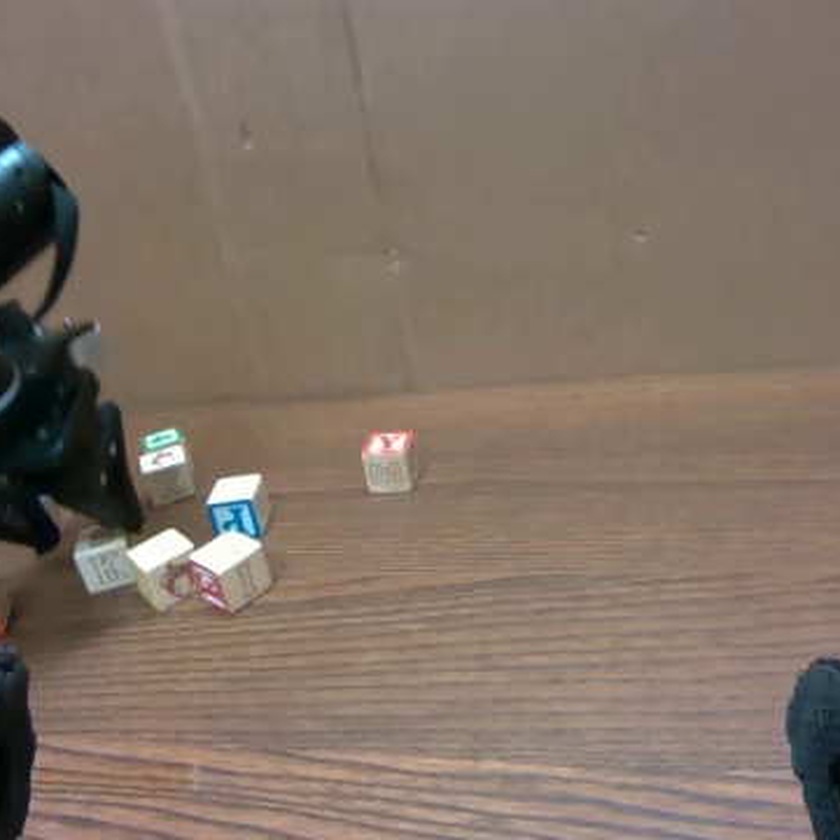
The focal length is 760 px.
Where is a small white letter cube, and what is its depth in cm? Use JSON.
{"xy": [159, 558], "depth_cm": 42.5}
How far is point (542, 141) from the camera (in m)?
0.554
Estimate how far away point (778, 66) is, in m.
0.506
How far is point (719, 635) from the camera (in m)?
0.347
